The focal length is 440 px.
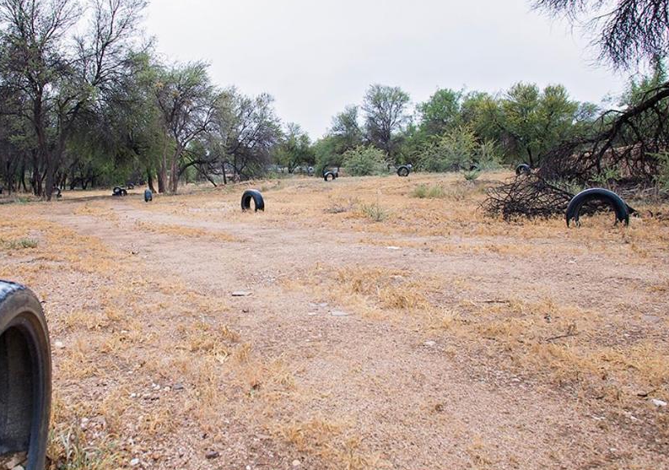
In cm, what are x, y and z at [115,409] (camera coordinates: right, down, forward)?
(-114, 90, 218)

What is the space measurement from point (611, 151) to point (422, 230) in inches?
239

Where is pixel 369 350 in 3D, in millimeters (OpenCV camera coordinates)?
(204, 758, 3101)

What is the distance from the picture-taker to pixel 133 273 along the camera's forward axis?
487cm

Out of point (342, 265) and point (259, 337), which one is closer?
point (259, 337)

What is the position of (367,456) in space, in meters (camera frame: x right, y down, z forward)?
(0.12, 0.94, 2.04)

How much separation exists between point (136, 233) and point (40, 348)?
749 centimetres

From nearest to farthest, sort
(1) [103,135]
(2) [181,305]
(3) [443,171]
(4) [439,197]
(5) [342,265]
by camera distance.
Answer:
1. (2) [181,305]
2. (5) [342,265]
3. (4) [439,197]
4. (1) [103,135]
5. (3) [443,171]

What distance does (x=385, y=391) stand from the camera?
2592 millimetres

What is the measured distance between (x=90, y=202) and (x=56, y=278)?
17.0 metres

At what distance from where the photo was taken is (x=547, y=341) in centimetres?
329

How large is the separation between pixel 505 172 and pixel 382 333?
24556 mm

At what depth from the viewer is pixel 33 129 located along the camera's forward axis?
23.1 meters

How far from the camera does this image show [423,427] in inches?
89.9

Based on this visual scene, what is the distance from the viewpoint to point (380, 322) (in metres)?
3.61

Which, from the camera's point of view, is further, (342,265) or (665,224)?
(665,224)

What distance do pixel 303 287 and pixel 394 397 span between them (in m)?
2.15

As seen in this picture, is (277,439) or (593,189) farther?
(593,189)

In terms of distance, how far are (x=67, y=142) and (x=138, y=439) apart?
2721cm

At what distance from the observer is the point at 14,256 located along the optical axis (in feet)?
17.9

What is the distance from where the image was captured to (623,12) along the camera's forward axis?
10.6m

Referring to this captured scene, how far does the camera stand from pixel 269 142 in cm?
4261

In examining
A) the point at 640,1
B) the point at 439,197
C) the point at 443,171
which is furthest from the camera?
the point at 443,171
